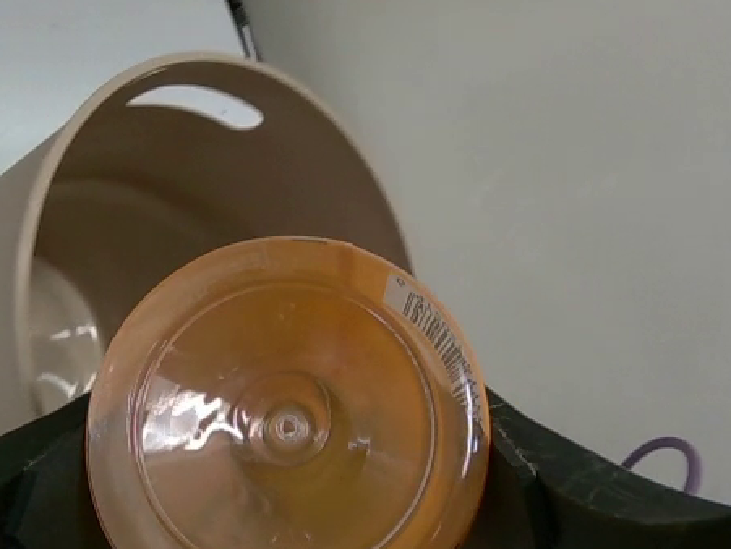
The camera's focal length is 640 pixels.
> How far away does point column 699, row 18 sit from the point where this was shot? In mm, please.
489 millimetres
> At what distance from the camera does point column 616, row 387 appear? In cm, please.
61.2 centimetres
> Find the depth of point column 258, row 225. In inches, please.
12.7 inches
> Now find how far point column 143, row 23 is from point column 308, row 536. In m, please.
0.505 metres
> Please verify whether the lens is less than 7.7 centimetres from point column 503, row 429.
No
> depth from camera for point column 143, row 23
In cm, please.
50.5 centimetres
